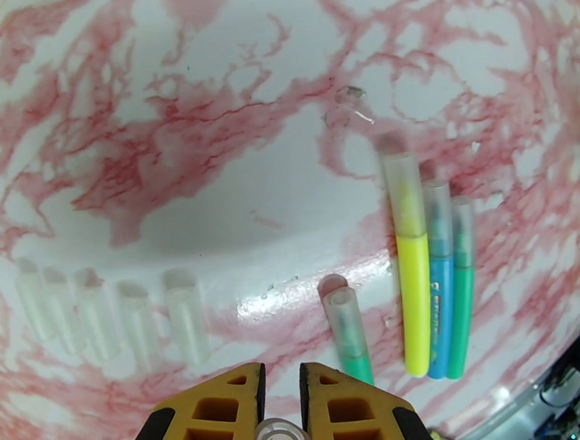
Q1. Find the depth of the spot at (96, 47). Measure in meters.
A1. 0.093m

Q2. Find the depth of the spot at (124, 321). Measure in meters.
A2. 0.130m

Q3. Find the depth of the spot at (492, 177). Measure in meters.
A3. 0.139m

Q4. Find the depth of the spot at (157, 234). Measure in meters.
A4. 0.121m

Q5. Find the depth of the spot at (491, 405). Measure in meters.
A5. 0.228m

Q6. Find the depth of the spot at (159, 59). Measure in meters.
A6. 0.100m

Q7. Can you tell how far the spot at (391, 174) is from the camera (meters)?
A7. 0.123m

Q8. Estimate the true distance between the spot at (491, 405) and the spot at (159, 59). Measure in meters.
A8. 0.408m

